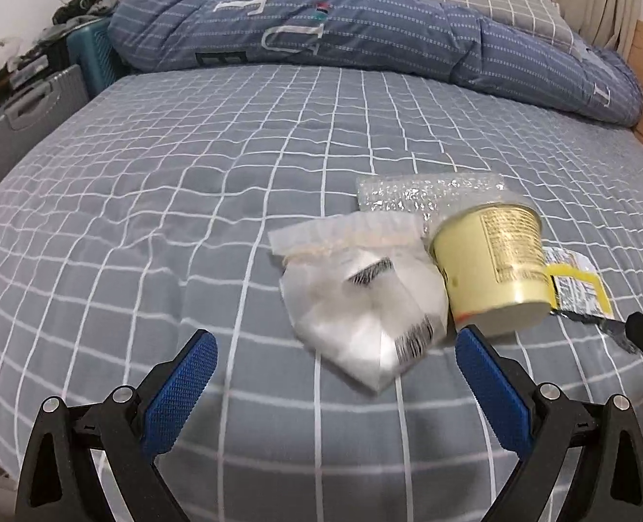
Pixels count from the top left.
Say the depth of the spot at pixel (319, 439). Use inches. It's about 5.3 inches away.
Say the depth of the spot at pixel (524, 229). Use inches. It's about 5.7 inches away.
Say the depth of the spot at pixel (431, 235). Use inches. It's about 7.2 inches away.
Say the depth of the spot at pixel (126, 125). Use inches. It's about 16.1 inches away.
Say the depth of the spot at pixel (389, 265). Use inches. It's about 6.3 inches away.
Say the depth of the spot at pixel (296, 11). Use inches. It's about 20.5 inches away.
